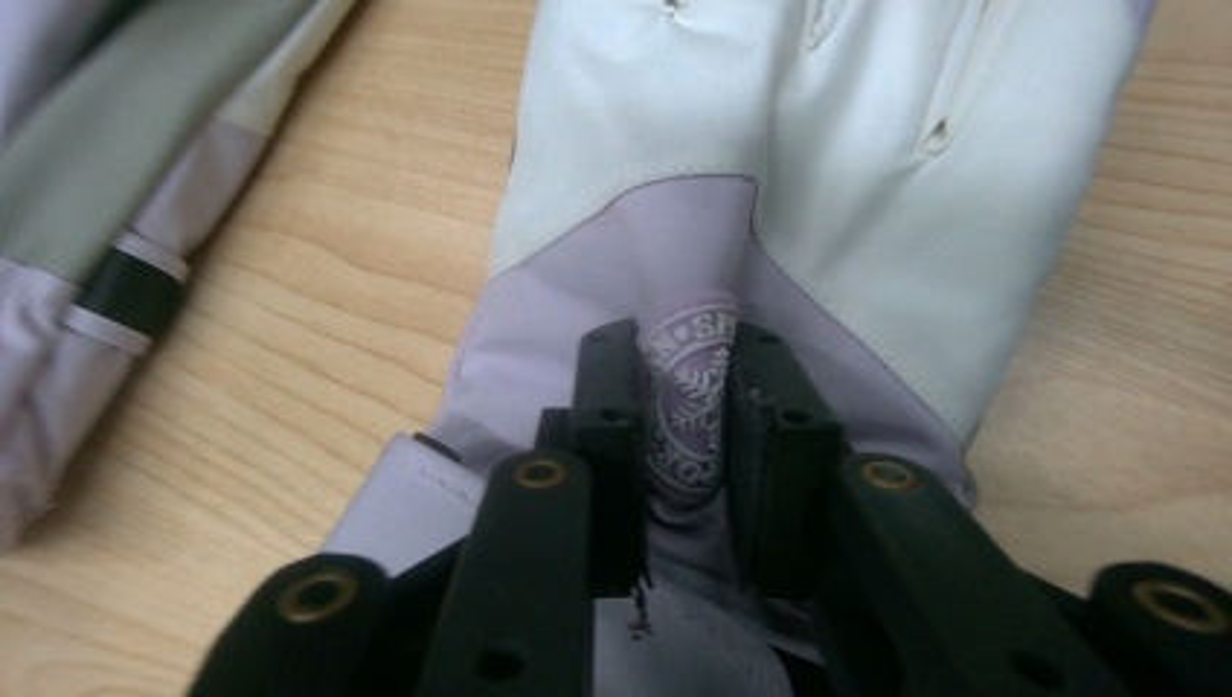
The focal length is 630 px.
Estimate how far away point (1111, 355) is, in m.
0.116
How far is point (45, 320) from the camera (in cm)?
14.0
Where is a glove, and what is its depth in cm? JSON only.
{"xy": [803, 166], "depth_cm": 10.1}
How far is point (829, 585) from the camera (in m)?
0.073
